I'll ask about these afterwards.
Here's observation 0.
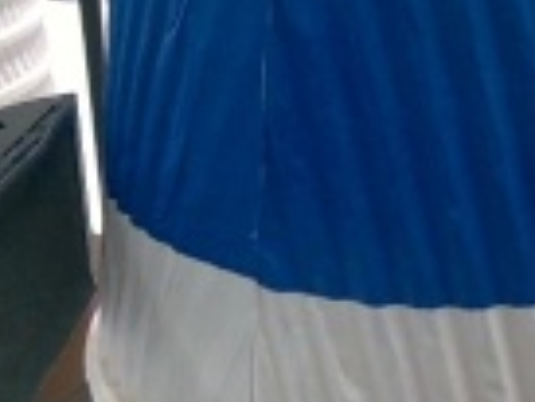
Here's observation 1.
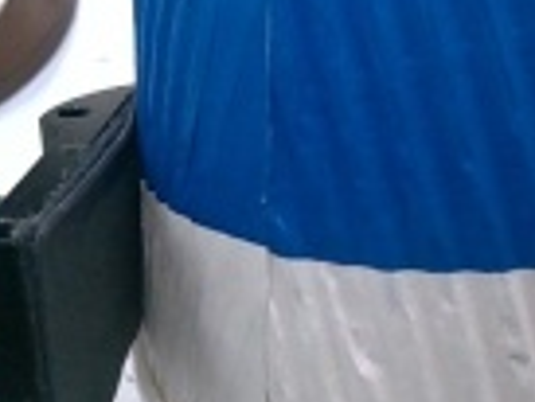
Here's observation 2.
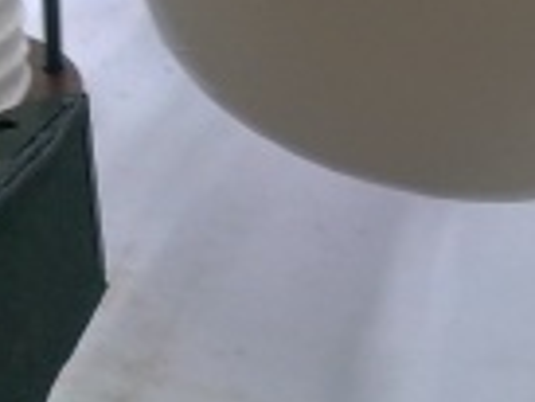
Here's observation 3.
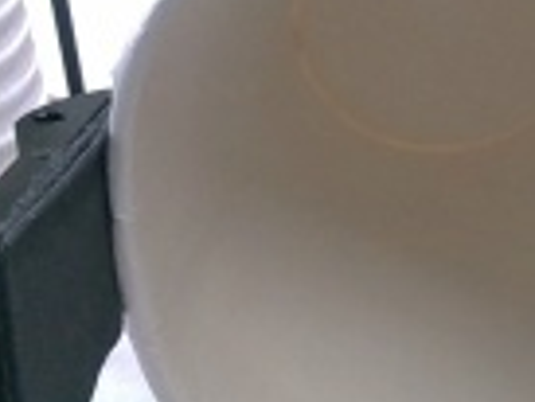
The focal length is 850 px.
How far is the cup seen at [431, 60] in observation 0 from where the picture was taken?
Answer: 0.067 m.
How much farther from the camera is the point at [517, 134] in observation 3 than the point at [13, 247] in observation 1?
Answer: 0.075 m.
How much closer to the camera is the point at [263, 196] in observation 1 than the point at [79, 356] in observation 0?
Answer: 0.198 m.
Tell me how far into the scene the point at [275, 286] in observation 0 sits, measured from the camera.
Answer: 0.076 m.
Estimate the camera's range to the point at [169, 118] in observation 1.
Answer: 0.080 m.
